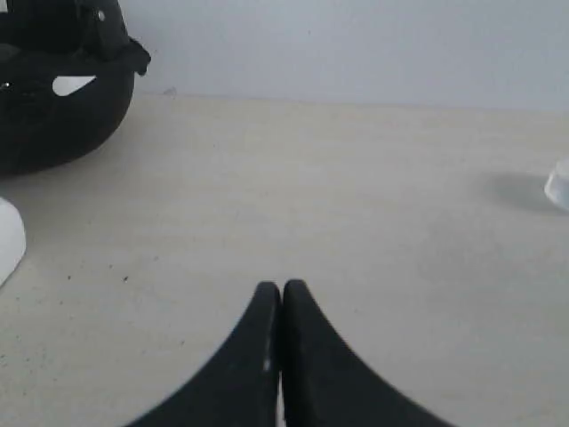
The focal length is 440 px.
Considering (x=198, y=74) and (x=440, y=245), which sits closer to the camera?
(x=440, y=245)

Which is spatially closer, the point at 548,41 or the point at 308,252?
the point at 308,252

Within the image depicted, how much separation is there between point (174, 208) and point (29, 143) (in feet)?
0.46

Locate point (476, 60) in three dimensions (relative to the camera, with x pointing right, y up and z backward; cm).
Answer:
(26.9, 18.6, -61.2)

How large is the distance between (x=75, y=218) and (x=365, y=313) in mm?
288

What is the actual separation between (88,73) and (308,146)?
0.27 metres

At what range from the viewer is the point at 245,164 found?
1.704ft

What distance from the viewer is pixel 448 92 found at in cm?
64.3

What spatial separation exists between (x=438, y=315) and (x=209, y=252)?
0.643ft

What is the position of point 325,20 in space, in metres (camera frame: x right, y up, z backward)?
(0.058, 0.235, -0.597)

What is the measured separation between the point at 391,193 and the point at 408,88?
9.43 inches

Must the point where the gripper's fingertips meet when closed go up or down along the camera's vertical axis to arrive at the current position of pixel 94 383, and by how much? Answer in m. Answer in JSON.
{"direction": "down", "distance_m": 0.090}

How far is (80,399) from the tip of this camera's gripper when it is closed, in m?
0.22

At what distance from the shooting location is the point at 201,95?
68.0 cm

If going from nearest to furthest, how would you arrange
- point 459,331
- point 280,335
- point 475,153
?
point 280,335 → point 459,331 → point 475,153

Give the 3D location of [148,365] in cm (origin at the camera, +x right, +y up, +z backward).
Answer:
(-9.0, -11.4, -29.6)

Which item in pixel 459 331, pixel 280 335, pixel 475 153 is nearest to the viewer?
pixel 280 335

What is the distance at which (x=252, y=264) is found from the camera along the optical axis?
1.239ft

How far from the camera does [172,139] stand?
0.57m

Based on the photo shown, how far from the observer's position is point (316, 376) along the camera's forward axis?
73 mm

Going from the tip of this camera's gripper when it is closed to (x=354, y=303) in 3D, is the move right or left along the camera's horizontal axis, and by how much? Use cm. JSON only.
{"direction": "right", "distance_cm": 5.6}

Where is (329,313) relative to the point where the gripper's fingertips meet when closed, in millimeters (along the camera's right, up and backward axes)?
(36, -59, -215)

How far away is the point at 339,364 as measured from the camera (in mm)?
77

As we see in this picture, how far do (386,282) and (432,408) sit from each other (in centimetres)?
10.8

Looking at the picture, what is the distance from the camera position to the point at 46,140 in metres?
0.41

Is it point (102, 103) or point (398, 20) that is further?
point (398, 20)

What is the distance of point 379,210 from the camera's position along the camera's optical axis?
0.45 metres
